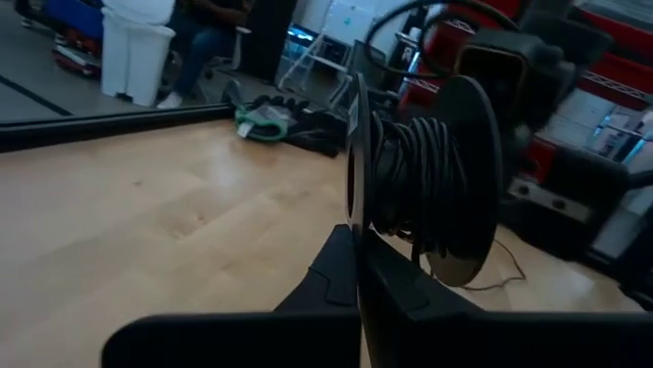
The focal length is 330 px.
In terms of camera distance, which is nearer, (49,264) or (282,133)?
(49,264)

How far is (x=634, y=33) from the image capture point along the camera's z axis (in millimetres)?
1473

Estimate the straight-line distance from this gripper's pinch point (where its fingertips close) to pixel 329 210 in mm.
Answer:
294

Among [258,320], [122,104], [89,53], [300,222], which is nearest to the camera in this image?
[258,320]

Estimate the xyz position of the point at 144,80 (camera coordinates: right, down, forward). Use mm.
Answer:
(-1372, -791, 2440)

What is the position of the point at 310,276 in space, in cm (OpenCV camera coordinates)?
(-0.4, 2.0, 7.2)

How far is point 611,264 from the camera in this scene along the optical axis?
1.863 ft

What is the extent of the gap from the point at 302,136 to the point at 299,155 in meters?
0.06

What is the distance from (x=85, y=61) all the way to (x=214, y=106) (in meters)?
2.80

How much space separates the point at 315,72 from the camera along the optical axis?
4.71 m

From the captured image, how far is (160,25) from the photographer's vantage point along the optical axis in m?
2.29

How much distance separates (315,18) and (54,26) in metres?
2.87

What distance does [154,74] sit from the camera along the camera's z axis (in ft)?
7.98

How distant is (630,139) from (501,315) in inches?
99.07

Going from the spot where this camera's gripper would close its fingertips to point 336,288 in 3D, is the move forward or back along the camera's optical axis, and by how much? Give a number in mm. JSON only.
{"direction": "back", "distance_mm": 44}

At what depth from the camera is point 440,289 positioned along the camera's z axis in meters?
0.07

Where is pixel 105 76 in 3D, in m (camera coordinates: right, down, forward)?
(-1.635, -0.808, 2.396)

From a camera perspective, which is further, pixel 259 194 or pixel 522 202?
pixel 259 194

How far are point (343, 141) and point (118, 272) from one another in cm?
47.6

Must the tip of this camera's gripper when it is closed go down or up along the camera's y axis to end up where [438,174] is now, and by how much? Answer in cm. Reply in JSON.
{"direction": "up", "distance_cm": 2.3}

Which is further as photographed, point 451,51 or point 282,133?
point 451,51

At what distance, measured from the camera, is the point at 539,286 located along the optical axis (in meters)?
0.43

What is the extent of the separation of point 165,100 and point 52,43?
56.37 inches

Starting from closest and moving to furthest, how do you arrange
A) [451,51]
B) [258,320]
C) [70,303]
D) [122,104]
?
1. [258,320]
2. [70,303]
3. [451,51]
4. [122,104]

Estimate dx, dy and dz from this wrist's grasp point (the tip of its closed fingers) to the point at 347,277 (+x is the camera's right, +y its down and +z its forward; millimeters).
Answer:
(-6, 0, -39)

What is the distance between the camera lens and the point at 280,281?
0.857ft

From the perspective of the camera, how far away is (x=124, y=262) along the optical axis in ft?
0.73
